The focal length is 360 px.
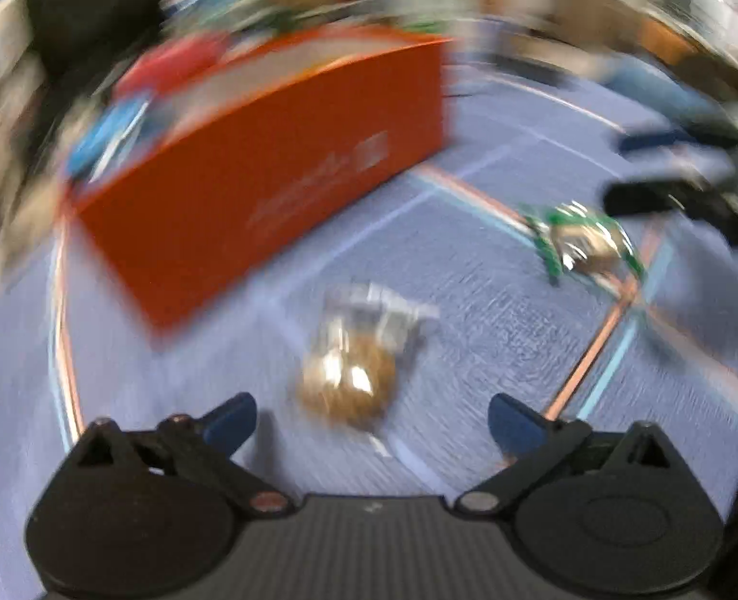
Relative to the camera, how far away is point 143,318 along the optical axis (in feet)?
0.558

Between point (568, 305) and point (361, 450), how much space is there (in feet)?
0.452

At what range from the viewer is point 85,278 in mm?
242

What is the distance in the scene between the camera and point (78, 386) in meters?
0.174

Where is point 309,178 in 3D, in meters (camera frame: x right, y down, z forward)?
(-0.036, -0.075, 0.208)

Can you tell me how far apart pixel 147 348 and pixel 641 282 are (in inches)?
12.55

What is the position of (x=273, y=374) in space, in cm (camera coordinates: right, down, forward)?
(-4.8, 3.7, 17.2)

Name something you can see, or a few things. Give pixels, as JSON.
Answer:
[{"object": "clear-wrapped brown cookie", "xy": [349, 375]}]

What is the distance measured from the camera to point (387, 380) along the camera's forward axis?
0.479 feet

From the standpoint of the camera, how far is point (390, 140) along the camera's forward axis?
242 mm

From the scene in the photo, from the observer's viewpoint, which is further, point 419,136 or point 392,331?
point 419,136

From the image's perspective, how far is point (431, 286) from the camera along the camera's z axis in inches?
7.82

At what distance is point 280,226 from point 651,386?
0.235 meters

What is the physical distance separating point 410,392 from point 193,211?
13.9 centimetres

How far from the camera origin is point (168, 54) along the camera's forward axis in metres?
0.658

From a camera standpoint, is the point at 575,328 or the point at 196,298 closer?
the point at 575,328

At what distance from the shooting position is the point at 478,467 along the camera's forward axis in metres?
0.134

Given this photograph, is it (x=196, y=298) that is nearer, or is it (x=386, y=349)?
(x=386, y=349)
